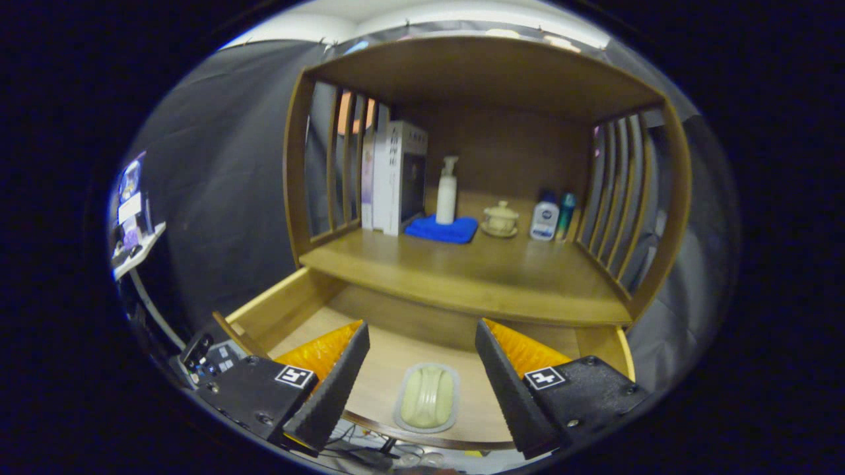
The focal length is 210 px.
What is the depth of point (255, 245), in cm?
88.7
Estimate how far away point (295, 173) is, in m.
0.27
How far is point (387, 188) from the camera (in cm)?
41.3
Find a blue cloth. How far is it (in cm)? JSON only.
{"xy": [456, 233], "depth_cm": 42.4}
